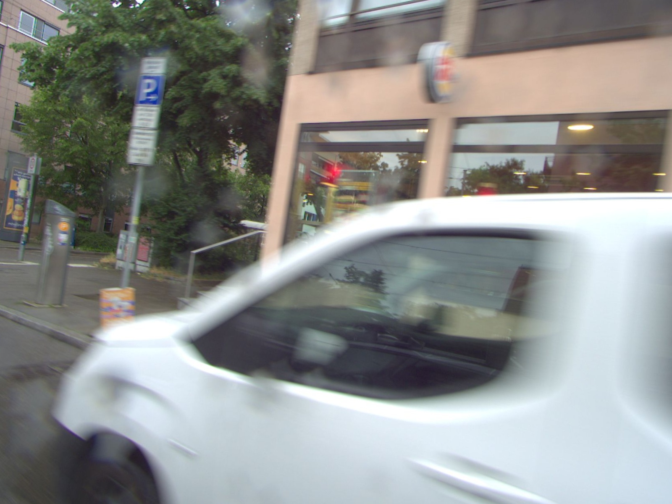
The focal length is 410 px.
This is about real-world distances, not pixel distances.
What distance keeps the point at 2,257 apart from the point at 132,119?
558 inches

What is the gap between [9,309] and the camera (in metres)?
6.81

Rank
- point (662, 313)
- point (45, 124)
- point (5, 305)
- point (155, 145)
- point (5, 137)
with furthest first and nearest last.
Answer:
point (5, 137)
point (45, 124)
point (5, 305)
point (155, 145)
point (662, 313)

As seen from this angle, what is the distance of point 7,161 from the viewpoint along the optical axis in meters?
30.0

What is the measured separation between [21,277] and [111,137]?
1705 cm

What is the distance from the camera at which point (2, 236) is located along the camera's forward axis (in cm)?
2441

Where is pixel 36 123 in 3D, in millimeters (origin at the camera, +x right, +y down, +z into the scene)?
(-16801, -6933, 24124)

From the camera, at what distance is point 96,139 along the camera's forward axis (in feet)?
85.1

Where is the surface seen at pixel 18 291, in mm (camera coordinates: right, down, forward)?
(-6407, 783, 8589)

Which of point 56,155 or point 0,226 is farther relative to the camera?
point 0,226

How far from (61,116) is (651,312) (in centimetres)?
2950

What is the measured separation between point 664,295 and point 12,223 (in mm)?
30514

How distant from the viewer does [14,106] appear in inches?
1178

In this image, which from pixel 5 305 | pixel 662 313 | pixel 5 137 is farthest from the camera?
pixel 5 137

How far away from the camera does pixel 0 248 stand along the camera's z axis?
2035 cm

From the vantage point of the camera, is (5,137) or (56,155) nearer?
(56,155)

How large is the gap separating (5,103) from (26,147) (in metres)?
5.58

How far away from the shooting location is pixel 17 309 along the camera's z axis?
22.6ft

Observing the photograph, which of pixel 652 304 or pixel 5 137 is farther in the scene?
pixel 5 137

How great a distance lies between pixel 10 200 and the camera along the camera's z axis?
965 inches

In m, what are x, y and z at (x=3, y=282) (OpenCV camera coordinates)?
(-7.47, 0.67, 9.60)

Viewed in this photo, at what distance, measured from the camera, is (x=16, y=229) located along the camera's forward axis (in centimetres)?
2462

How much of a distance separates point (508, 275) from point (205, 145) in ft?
44.1
